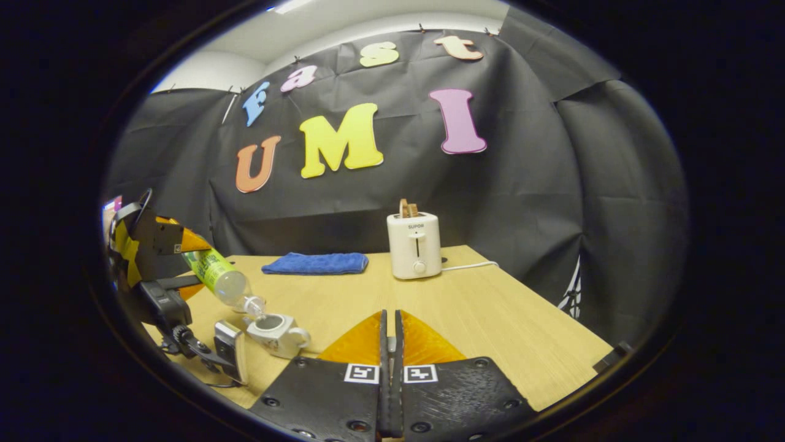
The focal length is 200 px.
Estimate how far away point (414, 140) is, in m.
0.632
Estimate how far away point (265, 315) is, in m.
0.194
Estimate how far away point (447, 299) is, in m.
0.340
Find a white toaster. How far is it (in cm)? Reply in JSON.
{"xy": [413, 232], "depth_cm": 44.6}
